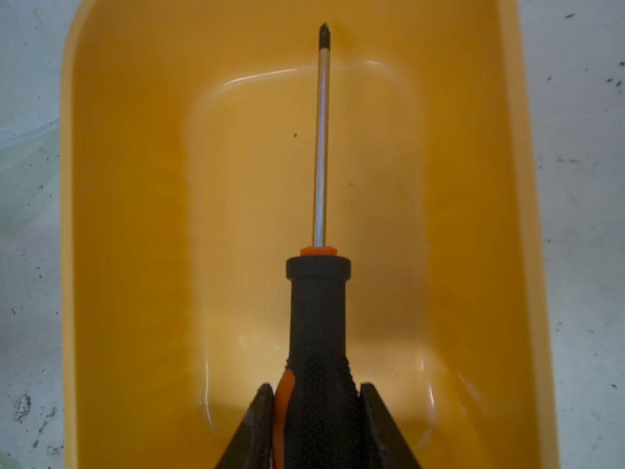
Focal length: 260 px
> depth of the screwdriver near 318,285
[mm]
91 mm
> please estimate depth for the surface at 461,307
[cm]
11.2 cm
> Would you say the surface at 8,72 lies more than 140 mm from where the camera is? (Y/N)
Y
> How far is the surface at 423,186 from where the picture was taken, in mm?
139 mm
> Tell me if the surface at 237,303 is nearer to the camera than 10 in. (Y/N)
Y
